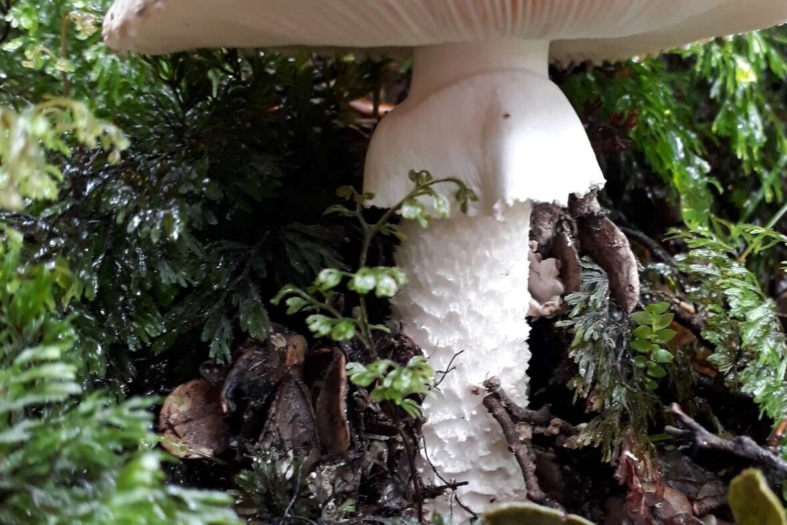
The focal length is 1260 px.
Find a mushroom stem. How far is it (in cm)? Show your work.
Pixel: (477, 248)
Edge pixels: (457, 519), (489, 39)
Apparent size = sqrt((489 - 457)^2 + (519 - 39)^2) = 481 px
Real size: about 8.2 cm
Depth = focal length * real size / apparent size = 1260 * 8.2 / 481 = 21.5 cm
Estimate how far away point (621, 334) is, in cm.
22.5
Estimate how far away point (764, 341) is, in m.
0.214
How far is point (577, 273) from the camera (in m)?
0.237
